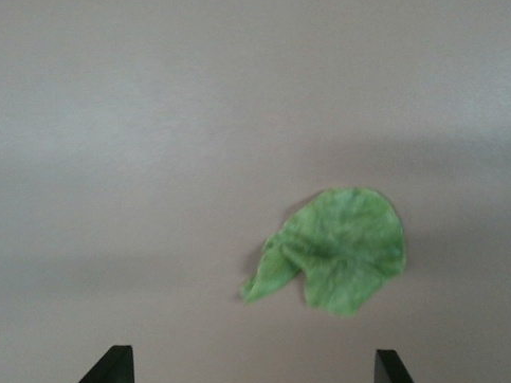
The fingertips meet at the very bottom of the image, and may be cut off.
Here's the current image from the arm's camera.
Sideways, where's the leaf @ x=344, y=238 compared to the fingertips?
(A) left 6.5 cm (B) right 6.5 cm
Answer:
(B) right 6.5 cm
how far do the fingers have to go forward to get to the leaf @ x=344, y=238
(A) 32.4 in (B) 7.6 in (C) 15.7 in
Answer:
(B) 7.6 in
